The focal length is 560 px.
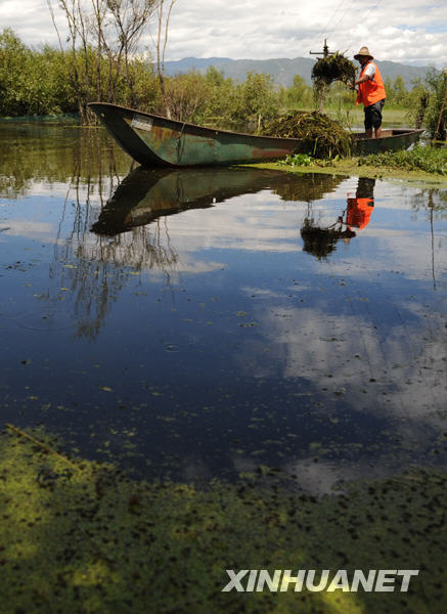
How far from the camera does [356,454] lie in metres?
2.53

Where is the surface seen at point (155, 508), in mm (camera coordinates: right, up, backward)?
(-261, -776, -2158)

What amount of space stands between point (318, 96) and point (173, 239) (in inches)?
474

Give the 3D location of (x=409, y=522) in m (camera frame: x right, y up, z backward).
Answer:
(0.71, -0.82, -2.13)

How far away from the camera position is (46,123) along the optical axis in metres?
35.5

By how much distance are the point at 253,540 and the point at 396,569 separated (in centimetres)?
50

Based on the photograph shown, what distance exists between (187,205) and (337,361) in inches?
217

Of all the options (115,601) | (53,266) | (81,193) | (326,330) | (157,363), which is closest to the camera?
(115,601)

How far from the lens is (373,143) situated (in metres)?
14.5

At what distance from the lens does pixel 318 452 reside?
253cm

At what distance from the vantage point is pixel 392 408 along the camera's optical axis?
292 centimetres

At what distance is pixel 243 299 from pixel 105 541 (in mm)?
2730

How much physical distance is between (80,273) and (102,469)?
287cm

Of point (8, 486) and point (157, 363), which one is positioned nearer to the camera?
point (8, 486)

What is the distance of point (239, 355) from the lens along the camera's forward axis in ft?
11.3

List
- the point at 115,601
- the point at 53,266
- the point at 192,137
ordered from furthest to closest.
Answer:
the point at 192,137 > the point at 53,266 > the point at 115,601

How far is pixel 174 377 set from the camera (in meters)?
3.15

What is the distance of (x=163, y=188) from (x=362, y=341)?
23.0 ft

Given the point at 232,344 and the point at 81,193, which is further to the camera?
the point at 81,193

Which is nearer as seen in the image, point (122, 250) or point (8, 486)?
point (8, 486)

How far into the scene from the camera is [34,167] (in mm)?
12516

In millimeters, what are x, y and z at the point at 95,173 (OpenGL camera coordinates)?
(-2744, 2864, -12000)

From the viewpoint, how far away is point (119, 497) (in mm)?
2209
